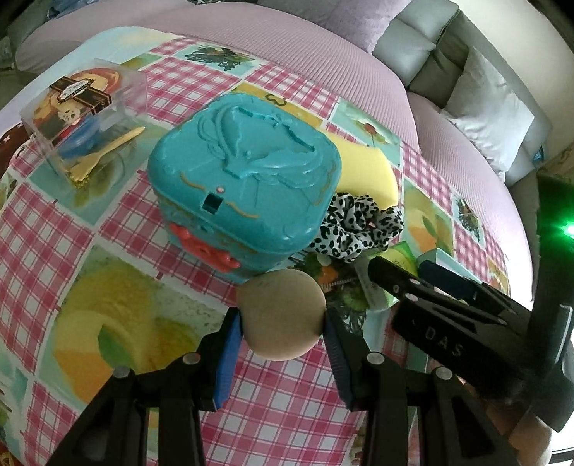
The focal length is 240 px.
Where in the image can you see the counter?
[49,227]

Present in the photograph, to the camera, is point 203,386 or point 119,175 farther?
point 119,175

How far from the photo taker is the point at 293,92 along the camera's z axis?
278 millimetres

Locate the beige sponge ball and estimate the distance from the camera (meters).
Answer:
[281,314], 0.109 meters

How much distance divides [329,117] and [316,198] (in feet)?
0.756

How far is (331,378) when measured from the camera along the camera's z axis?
150 millimetres

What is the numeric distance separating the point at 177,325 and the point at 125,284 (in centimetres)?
4.5

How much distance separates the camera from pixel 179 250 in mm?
151

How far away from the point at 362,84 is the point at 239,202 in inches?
18.52

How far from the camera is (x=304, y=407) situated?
0.440 feet

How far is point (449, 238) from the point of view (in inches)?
11.19

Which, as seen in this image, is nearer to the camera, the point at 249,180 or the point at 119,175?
the point at 249,180

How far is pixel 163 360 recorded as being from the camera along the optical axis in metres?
0.117

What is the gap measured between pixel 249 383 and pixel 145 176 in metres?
0.172

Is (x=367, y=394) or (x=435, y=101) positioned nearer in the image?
(x=367, y=394)

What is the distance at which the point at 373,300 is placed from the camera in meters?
0.179

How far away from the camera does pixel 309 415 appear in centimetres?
13.2

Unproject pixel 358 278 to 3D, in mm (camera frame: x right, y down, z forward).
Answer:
(62, 38, 194)

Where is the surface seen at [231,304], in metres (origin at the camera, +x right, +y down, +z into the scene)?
(-0.037, 0.047, 0.149)
